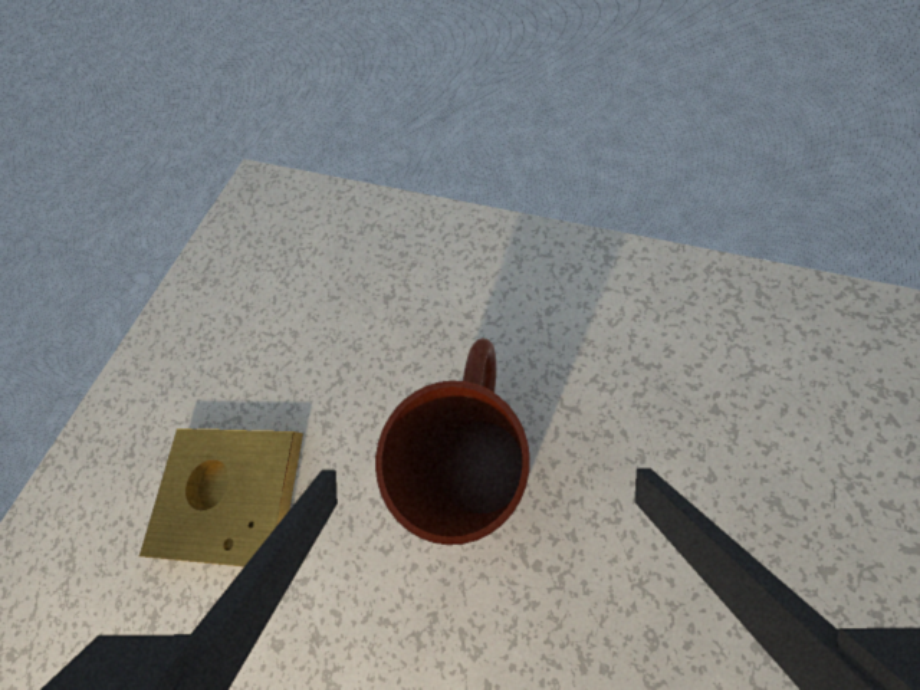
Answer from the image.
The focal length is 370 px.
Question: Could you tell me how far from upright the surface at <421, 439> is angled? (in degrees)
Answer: 0

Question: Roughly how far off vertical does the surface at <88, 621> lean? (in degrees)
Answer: 90

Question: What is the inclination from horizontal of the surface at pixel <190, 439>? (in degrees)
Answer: 0

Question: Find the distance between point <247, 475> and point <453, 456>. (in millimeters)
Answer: 153

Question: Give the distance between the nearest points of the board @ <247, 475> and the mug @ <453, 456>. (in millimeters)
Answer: 107

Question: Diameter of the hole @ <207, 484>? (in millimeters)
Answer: 36

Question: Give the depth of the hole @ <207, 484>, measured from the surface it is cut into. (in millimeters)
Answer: 12

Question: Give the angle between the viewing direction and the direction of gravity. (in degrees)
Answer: 22

